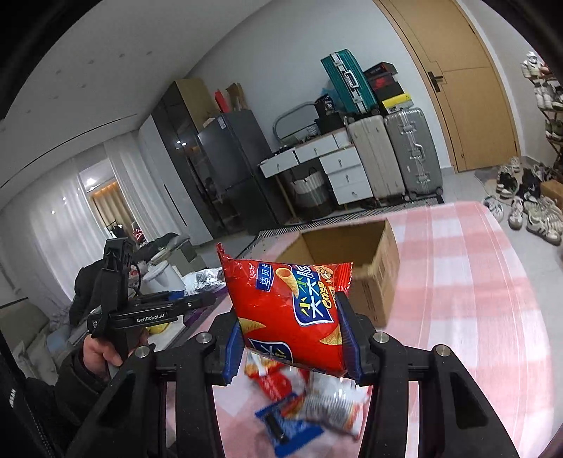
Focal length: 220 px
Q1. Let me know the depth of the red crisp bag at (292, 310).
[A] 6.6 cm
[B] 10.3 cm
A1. B

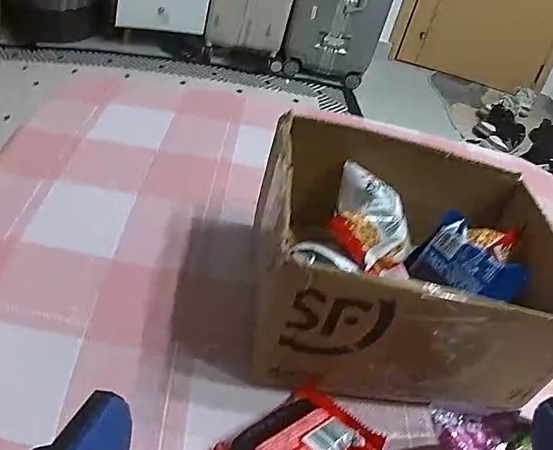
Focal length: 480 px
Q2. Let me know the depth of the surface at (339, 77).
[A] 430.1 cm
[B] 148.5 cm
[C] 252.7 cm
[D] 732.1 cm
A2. C

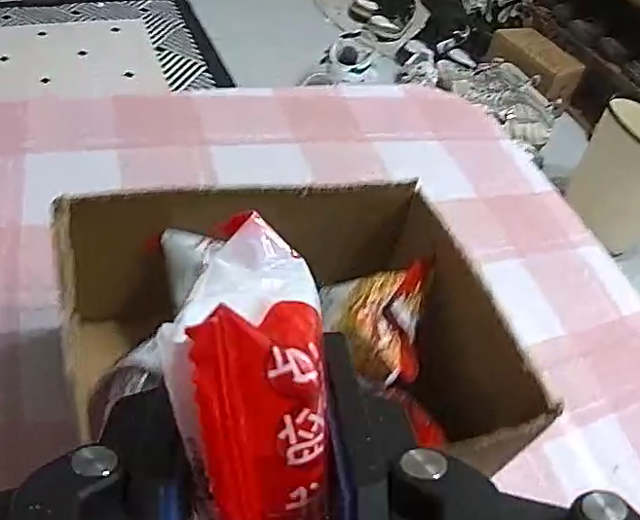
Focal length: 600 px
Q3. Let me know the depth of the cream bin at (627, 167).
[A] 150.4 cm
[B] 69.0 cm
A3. A

